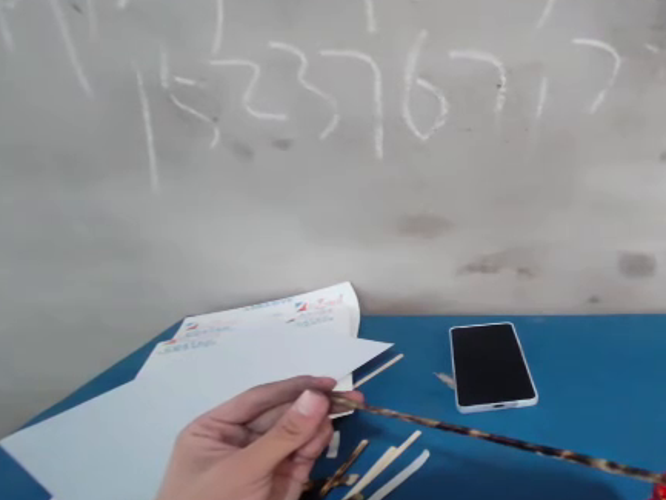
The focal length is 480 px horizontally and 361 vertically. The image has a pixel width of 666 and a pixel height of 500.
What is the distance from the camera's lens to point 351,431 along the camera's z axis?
17.81 inches

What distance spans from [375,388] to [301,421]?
258mm

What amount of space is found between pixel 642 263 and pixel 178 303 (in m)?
0.662

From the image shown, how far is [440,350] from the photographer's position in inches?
21.42

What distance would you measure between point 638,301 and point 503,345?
0.217 m

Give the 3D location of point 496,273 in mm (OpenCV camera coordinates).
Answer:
(208, 41, 610)

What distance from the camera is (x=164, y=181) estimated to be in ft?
2.330

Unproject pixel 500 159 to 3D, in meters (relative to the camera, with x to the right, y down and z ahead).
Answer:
(0.182, -0.137, 0.525)

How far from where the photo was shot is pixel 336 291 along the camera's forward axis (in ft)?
2.333

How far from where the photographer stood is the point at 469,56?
0.479 m

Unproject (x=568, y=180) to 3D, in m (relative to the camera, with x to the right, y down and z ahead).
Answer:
(0.260, -0.107, 0.504)

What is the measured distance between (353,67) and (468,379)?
44.3 cm

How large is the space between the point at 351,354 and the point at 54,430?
27.7 centimetres

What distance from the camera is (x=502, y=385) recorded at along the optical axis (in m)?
0.451

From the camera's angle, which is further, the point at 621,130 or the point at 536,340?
the point at 536,340

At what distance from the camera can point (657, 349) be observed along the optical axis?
0.442m

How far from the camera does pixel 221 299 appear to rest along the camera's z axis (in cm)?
79.1

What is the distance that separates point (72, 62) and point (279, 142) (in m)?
0.225

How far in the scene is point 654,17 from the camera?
1.268 feet

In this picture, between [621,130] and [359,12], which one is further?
[359,12]
